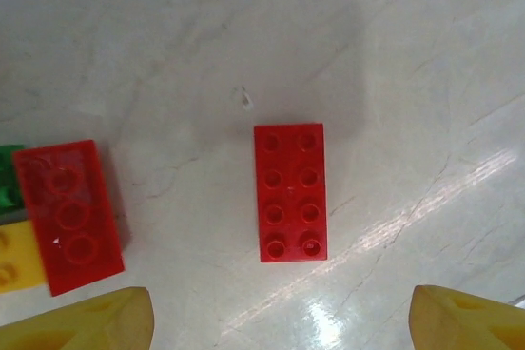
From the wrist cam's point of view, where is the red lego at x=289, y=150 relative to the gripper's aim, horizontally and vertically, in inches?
0.2 inches to the right and 0.2 inches up.

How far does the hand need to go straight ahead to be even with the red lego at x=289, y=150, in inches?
3.4 inches.

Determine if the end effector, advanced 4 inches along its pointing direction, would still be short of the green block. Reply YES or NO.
NO.

